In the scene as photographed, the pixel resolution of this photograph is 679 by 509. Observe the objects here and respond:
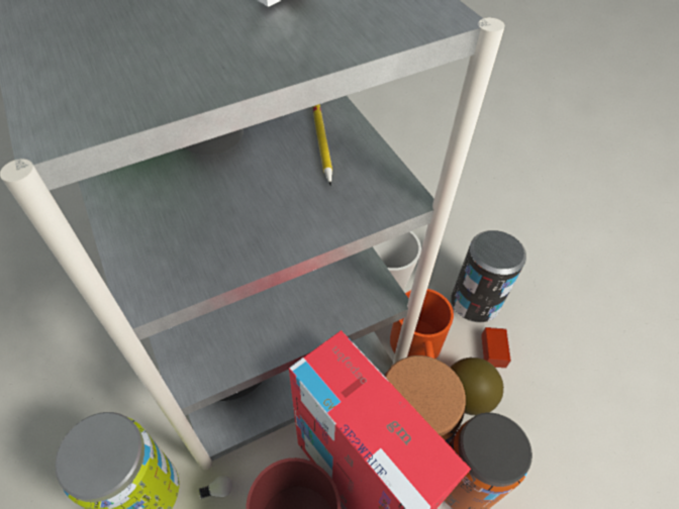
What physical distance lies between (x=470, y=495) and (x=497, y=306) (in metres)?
0.249

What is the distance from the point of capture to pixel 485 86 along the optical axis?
31.9 centimetres

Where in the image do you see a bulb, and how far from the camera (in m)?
(217, 488), 0.557 m

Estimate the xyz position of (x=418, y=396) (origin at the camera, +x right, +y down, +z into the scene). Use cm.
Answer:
(7.7, 13.8, 51.2)

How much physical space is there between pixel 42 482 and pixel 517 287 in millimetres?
648

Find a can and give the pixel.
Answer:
(487, 275)

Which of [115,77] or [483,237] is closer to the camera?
[115,77]

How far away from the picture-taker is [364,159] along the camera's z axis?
0.443 metres

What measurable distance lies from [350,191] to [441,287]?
36.5 cm

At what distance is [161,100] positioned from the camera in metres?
0.249

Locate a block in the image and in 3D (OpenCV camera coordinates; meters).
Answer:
(496, 346), at (0.196, 0.116, 0.667)

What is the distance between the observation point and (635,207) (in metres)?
0.846

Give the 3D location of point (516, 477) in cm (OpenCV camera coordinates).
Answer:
(15.6, 19.6, 47.1)

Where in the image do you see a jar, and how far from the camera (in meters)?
[489, 461], 0.478 meters

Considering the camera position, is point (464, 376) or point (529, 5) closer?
point (464, 376)

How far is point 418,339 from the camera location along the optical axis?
0.619 meters

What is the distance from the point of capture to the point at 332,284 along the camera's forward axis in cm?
54.5

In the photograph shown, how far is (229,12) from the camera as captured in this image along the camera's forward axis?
11.73 inches

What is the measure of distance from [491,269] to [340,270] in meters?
0.186

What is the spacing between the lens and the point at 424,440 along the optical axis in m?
0.407

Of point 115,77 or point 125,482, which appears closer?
point 115,77
